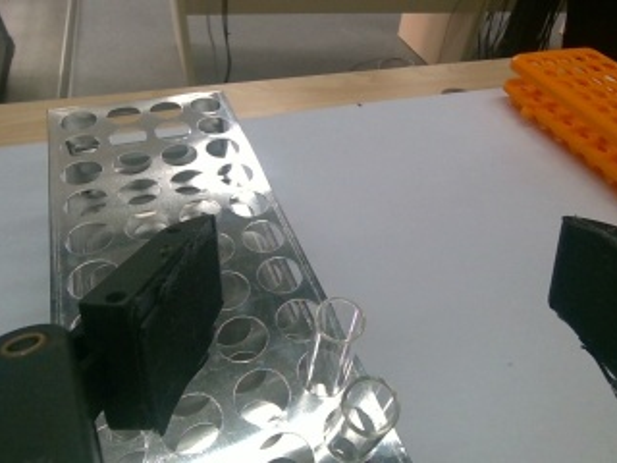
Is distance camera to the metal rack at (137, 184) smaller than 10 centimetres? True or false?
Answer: False.
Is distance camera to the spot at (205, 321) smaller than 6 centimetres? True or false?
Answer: False.
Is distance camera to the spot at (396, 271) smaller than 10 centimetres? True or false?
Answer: False.
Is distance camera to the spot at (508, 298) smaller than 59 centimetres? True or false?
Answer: True.
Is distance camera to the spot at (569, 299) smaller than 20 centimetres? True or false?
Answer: True.
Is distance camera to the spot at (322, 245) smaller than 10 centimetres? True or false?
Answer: False.
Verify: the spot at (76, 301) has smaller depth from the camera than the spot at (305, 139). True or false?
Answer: True.
